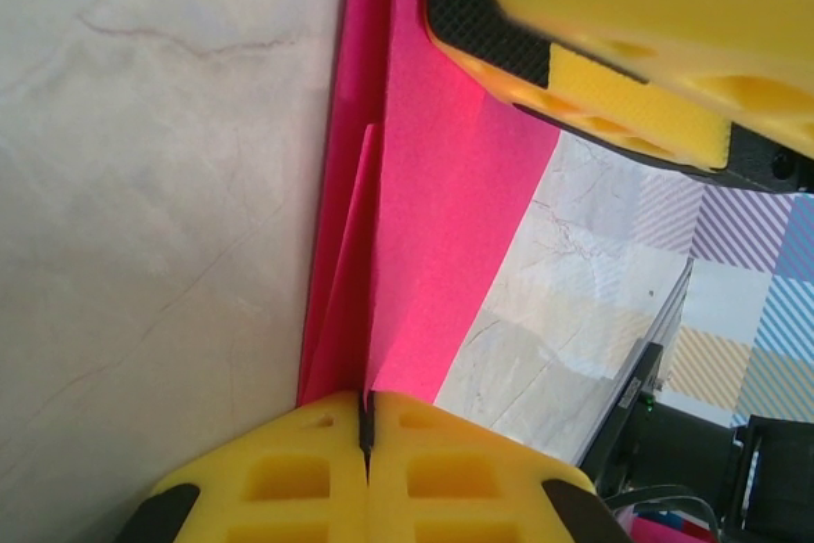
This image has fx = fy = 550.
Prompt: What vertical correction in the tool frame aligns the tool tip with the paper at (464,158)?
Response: 3.6 centimeters up

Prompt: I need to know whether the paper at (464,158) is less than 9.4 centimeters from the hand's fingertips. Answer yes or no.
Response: yes

